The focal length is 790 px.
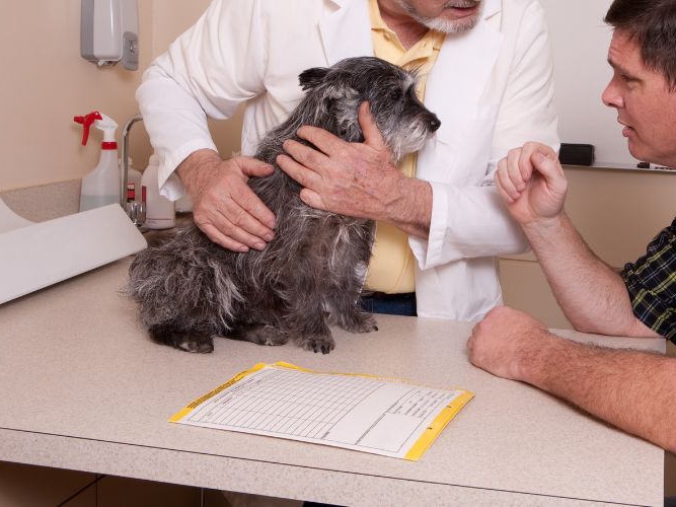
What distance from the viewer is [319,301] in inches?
64.1

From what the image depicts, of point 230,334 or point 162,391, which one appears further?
point 230,334

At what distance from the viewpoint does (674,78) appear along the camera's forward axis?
4.60 ft

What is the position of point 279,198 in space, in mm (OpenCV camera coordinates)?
(-121, -114, 1624)

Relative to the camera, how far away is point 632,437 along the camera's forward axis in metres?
1.16

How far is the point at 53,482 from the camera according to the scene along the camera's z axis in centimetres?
165

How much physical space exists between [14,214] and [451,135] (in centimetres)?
114

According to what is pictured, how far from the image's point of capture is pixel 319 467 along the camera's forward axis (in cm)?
103

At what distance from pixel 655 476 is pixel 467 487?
26 centimetres

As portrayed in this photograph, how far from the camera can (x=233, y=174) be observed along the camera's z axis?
1.64 metres

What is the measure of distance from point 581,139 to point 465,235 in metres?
1.42

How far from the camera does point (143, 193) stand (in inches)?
99.4

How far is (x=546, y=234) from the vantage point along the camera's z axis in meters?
1.68

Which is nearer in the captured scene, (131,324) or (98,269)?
(131,324)

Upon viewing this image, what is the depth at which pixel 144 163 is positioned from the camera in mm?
2894

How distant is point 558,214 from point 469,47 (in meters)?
0.45

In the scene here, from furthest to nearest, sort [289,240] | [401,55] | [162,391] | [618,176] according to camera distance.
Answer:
[618,176], [401,55], [289,240], [162,391]

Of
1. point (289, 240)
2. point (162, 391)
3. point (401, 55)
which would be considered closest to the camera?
point (162, 391)

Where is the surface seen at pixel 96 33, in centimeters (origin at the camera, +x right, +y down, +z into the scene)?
(-74, -68, 243)

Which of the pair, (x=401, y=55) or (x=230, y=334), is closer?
(x=230, y=334)

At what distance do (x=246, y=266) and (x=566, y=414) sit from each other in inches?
27.6

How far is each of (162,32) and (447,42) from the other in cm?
145

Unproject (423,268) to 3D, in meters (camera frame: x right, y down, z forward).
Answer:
(0.19, 0.03, 1.75)
